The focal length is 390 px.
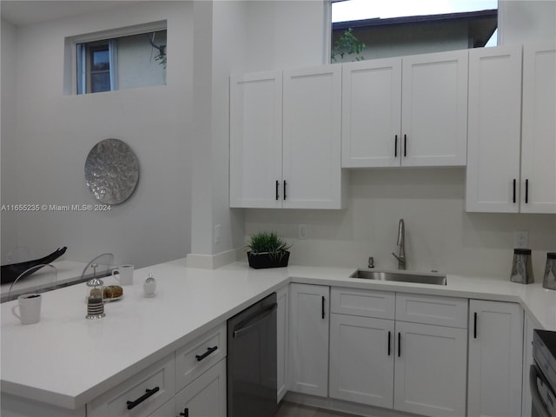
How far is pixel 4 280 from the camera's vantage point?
3121 mm

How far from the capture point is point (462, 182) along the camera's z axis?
2.72 m

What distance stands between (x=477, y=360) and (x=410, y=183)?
1229mm

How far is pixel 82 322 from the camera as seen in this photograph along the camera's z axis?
1.56m

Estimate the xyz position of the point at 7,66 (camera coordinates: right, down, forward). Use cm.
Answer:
(-294, -154, 425)

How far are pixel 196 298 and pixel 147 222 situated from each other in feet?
6.49

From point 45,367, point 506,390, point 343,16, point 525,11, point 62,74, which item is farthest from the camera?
point 62,74

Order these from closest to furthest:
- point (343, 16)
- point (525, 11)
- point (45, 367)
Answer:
point (45, 367), point (525, 11), point (343, 16)

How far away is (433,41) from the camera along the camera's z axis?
290cm

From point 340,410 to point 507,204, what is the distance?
1.68 m

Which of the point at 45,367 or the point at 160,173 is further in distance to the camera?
the point at 160,173

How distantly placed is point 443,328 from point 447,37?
206 centimetres

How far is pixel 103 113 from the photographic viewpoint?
3.94 meters

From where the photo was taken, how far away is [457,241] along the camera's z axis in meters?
2.73

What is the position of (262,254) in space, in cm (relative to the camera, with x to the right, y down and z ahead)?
(-11, 33, 280)

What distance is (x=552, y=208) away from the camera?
2293mm

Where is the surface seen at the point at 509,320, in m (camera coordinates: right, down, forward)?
(1.26, 0.61, 2.14)

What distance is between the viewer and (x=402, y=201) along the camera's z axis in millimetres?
2863

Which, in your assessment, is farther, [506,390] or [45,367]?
[506,390]

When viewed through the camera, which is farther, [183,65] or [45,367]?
[183,65]

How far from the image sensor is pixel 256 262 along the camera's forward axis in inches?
110

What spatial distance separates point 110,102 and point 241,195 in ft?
6.24

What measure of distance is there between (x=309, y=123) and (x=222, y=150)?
0.67 metres
